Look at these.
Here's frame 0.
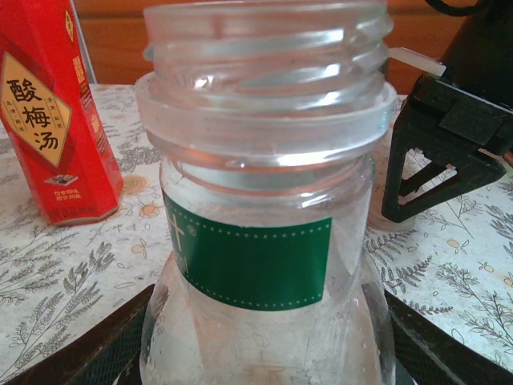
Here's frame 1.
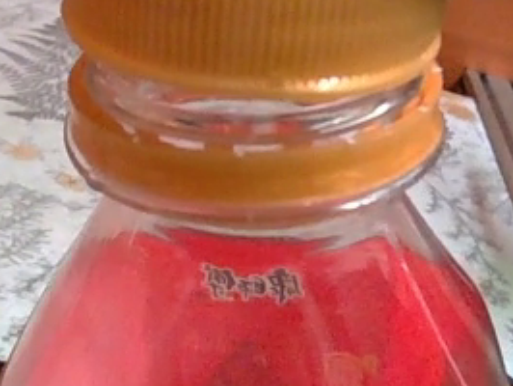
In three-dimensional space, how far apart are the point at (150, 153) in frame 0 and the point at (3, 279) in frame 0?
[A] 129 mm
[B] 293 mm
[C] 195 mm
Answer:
[C]
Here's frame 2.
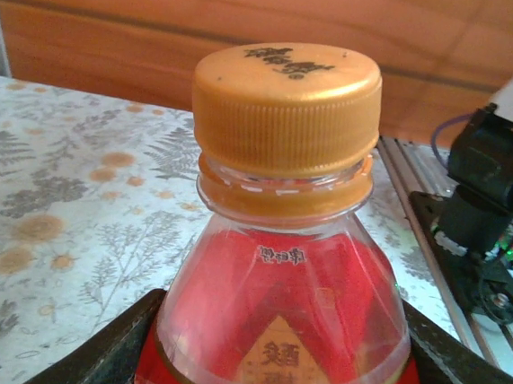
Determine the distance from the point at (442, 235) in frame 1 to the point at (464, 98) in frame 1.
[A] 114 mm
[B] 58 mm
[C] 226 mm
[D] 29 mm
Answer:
[C]
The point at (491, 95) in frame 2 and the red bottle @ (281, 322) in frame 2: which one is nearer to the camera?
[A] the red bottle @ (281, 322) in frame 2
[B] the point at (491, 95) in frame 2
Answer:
[A]
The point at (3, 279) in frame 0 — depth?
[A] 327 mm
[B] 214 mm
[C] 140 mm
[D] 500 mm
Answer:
[B]
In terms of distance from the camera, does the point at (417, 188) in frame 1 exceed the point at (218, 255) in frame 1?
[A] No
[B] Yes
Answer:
[B]
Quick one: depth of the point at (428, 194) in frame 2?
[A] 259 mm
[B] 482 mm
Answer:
[B]
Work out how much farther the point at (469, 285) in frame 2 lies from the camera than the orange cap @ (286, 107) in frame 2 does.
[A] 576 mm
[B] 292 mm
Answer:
[B]
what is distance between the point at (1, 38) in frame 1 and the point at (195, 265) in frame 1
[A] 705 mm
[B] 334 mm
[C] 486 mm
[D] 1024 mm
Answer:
[C]
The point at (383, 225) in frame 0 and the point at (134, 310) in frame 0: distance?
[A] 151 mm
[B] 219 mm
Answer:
[B]
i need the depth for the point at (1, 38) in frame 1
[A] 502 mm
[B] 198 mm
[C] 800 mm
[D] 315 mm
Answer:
[A]
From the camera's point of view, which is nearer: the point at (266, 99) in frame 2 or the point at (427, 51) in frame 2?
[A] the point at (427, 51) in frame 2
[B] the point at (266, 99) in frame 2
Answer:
[B]
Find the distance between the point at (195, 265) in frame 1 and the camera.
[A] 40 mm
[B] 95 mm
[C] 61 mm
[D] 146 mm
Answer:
[C]
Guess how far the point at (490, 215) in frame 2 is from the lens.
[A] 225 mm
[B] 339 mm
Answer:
[B]
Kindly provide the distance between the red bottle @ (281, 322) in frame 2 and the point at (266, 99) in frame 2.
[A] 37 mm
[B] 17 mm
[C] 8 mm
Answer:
[A]
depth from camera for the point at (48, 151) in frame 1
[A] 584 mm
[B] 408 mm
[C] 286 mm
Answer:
[B]
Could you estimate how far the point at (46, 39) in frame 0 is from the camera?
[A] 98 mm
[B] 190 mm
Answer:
[B]
